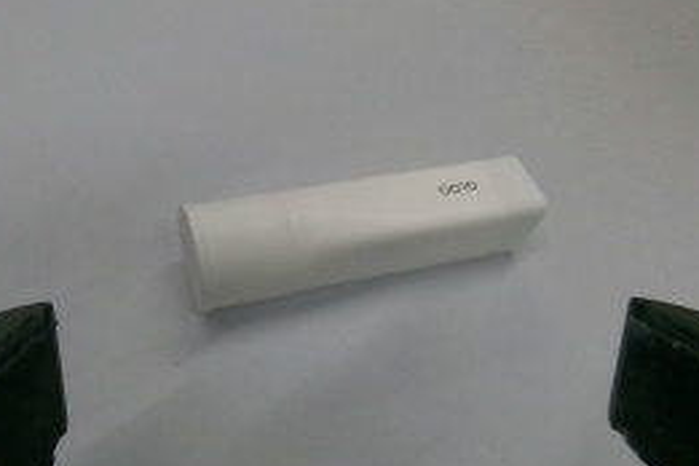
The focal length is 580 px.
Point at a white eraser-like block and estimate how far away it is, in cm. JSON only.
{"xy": [274, 245], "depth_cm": 13.0}
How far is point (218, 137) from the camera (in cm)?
17.4
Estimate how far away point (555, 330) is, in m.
0.149
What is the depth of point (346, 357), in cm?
14.0
